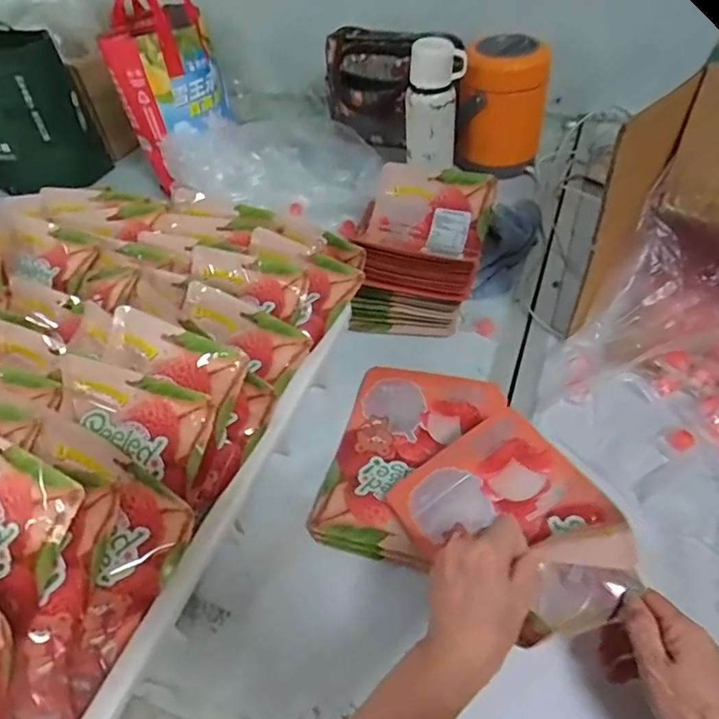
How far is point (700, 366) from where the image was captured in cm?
66.3

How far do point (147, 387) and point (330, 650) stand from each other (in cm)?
28.2

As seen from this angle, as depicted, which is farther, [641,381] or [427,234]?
[427,234]

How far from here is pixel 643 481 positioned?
570 mm

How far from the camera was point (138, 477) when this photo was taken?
1.464ft

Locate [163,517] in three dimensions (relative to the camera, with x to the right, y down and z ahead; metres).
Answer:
(-0.158, 0.127, 0.444)

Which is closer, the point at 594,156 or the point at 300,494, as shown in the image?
the point at 300,494

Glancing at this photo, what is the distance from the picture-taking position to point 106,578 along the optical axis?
1.425 ft

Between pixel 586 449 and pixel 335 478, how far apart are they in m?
0.27

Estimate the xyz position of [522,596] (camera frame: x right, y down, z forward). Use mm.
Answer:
(115, 167, 387)

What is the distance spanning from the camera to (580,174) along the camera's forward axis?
1.01 metres

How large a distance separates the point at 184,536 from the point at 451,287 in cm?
42.2

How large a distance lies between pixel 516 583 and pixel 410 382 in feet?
1.02

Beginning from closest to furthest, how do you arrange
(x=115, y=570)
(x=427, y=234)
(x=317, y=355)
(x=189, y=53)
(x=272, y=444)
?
(x=115, y=570) < (x=272, y=444) < (x=317, y=355) < (x=427, y=234) < (x=189, y=53)

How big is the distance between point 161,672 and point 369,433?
299 millimetres

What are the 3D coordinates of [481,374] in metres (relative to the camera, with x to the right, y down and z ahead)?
(0.152, 0.019, 0.689)

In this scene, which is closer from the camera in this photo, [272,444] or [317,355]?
[272,444]

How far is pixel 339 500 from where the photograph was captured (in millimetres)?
558

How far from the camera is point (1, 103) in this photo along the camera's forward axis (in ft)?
3.08

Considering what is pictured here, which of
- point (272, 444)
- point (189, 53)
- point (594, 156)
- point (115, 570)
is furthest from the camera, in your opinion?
point (594, 156)

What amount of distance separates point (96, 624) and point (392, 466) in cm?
30.5

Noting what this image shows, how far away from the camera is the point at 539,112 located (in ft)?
2.88

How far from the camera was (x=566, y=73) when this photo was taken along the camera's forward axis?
1171 millimetres
